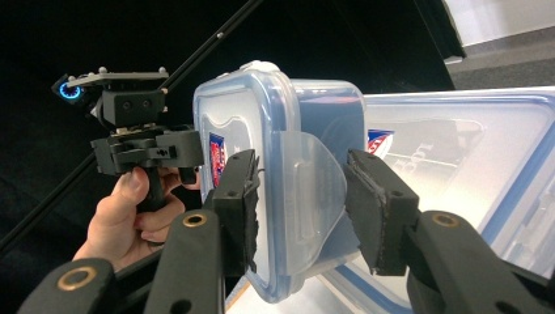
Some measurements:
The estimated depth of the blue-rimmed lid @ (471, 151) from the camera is 13 cm.
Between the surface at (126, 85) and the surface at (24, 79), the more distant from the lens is the surface at (24, 79).
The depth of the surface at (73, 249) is 105 cm.
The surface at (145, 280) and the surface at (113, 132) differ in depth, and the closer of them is the surface at (145, 280).
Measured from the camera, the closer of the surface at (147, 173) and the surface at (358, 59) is the surface at (147, 173).
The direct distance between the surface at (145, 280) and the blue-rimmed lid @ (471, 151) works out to 14 cm.
